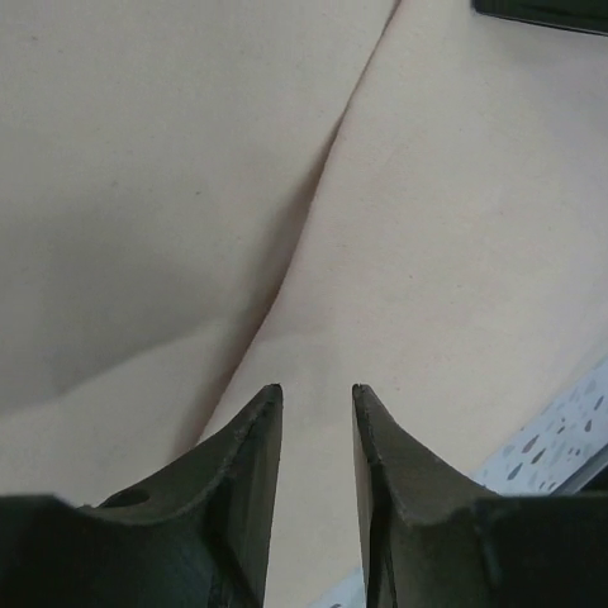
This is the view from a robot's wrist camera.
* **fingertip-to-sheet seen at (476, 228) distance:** 12.7 centimeters
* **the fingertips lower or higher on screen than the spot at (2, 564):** higher
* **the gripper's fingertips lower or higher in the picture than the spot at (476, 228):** lower
